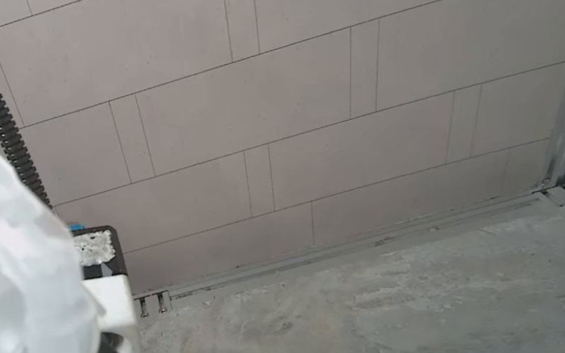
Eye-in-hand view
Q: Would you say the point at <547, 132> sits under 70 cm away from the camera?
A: No
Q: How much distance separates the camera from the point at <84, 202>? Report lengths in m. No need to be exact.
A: 0.68 m
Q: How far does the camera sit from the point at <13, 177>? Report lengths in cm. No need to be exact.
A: 6 cm
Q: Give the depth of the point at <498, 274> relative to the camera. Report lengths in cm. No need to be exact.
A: 77 cm
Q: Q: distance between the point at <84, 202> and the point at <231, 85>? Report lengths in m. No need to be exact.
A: 0.27 m
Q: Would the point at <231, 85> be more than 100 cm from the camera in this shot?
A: No
